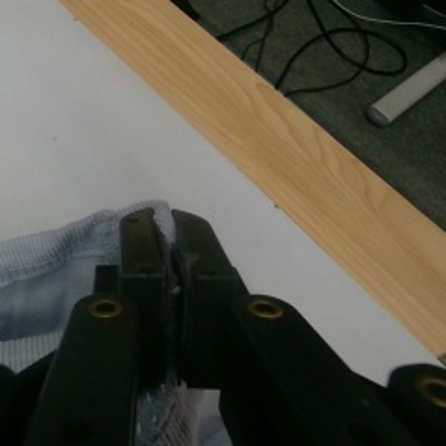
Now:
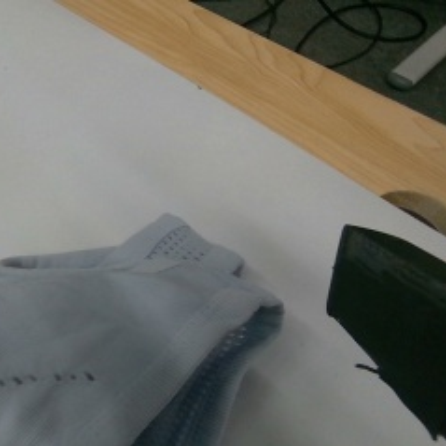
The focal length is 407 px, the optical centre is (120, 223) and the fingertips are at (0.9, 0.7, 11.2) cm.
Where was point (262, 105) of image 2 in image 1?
[325, 223]
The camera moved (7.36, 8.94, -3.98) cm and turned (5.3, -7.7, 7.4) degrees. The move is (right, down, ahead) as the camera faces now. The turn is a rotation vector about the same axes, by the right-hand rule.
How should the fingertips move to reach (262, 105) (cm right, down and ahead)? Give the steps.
Same point in image 1: (325, 223)
Lens distortion: small
Without the rotation = (325, 223) rotated by (-5.3, 7.7, -7.4) degrees = (400, 230)
Disparity in x = 400 - 262 = 138 px
Pixels from centre = 400 - 120 = 280 px
Depth = (focal length * move right - pixels from centre * move ahead) / disparity = (407 * 7.36 - 280 * (-3.98)) / 138 = (2995.52 - (-1114.4)) / 138 = 4109.92 / 138 = 29.8 cm
Right of the camera = (x - centre x) * depth / focal length = (262 - 120) * 29.8 / 407 = 10.4 cm
Down from the camera = (y - centre y) * depth / focal length = (105 - 223) * 29.8 / 407 = -8.6 cm
Offset = (right, down, depth) - fingertips = (10.4, -8.6, 29.8) - (0.9, 0.7, 11.2) = (9.5, -9.3, 18.6) cm
If I closed now, would that point be between the fingertips? no
